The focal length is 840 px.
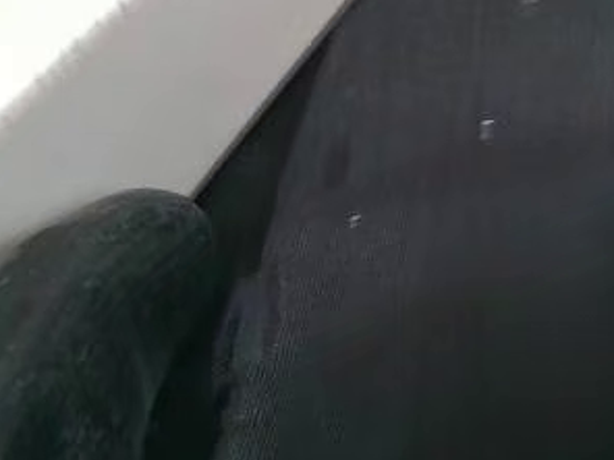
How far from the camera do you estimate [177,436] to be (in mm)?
95

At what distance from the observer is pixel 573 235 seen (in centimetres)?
10.1

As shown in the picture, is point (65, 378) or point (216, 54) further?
point (216, 54)

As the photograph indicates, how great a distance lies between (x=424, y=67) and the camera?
11.9cm

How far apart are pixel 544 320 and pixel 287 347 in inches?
1.17

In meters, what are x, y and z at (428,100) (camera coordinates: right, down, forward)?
(0.017, -0.018, 0.115)

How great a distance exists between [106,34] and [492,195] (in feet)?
0.168

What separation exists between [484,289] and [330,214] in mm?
22

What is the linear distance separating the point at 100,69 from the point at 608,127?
0.220ft

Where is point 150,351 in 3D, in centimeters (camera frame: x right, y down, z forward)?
(-1.4, 1.1, 8.0)

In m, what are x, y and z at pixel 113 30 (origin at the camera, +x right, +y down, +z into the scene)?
(-0.019, -0.020, 0.083)

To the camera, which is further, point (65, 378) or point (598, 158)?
point (598, 158)

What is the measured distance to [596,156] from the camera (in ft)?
0.352

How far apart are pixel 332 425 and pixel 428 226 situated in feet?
0.089

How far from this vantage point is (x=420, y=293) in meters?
0.099

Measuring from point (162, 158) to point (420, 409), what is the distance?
0.134 feet

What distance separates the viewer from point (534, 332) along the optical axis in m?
0.095

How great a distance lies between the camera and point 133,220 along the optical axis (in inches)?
3.21

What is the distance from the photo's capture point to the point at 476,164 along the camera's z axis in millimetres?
108

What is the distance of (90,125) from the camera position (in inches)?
3.42
